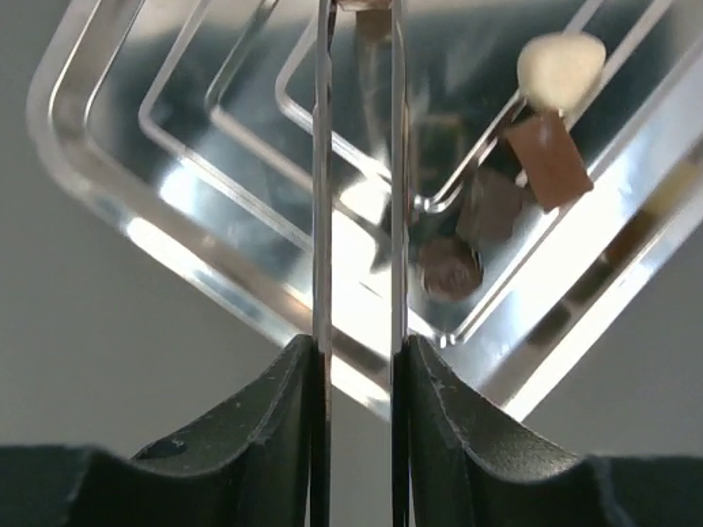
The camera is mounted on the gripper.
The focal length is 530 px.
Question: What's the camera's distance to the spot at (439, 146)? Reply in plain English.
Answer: Somewhere near 22.4 centimetres.

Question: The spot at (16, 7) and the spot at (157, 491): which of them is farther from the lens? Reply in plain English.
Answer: The spot at (16, 7) sits farther back.

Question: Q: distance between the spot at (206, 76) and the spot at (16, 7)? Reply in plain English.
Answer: I get 8.9 centimetres.

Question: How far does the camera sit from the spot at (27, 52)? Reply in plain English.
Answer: I'd estimate 24.0 centimetres.

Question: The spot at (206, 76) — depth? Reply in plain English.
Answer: It's roughly 23.1 centimetres from the lens.

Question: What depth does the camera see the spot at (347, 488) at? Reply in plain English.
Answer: Close to 26.4 centimetres.

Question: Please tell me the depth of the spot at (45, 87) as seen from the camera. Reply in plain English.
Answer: About 23.3 centimetres from the camera.

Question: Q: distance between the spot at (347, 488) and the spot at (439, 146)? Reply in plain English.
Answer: Best guess: 17.1 centimetres.

